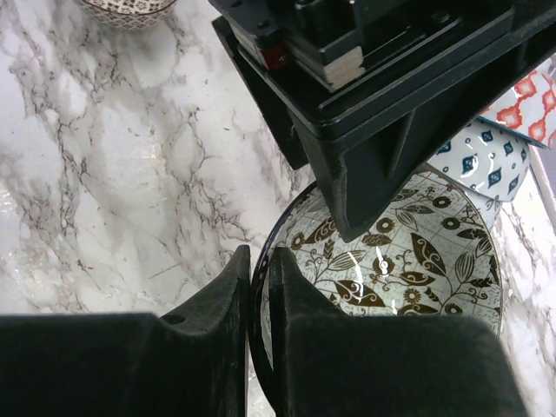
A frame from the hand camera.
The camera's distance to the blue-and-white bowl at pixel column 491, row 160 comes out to 24.5 centimetres.
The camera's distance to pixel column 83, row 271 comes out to 29.1 centimetres.
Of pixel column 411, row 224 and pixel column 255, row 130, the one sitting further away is pixel column 255, row 130.
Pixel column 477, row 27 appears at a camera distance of 7.3 centimetres.
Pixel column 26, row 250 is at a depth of 27.9 centimetres.
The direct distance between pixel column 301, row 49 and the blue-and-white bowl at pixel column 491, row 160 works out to 22.5 centimetres.
